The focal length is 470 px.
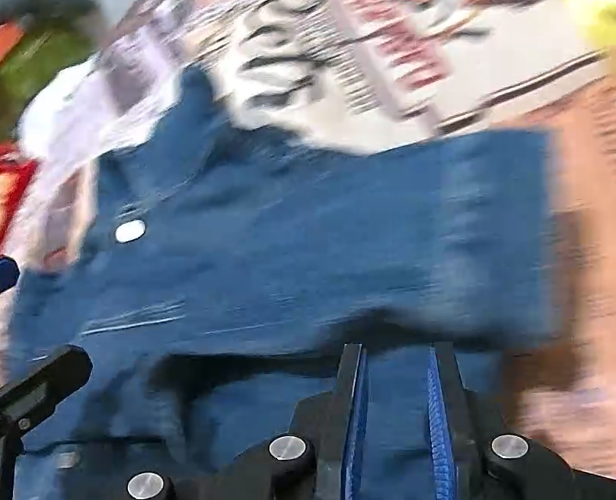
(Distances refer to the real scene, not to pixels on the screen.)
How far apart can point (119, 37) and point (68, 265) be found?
0.434 metres

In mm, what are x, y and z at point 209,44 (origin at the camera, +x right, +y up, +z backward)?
(-124, 237, -507)

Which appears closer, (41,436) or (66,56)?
(41,436)

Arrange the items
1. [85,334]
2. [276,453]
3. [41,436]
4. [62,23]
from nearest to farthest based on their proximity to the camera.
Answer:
[276,453] → [41,436] → [85,334] → [62,23]

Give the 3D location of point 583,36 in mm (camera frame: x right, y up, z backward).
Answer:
(213, 173, -298)

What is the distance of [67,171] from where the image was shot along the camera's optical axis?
630mm

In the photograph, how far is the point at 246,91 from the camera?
15.59 inches

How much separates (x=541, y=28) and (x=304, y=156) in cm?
22.2

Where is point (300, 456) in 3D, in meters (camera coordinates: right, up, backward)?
(-0.002, -0.036, -0.076)

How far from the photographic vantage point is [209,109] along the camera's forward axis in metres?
0.357

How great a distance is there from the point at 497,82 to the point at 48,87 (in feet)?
3.420

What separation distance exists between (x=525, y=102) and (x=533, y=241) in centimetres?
18.1

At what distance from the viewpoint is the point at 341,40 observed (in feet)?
1.279

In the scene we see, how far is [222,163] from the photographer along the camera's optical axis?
1.175 ft

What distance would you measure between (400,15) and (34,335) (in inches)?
19.21

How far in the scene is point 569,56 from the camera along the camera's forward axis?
0.957ft

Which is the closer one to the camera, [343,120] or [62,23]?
[343,120]

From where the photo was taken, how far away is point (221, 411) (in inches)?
9.17

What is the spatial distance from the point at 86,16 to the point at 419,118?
1.837m

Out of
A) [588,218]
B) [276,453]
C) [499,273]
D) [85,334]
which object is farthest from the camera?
[85,334]

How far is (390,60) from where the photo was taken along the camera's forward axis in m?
0.361

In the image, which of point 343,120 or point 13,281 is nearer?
point 13,281

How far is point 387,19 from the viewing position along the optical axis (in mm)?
390
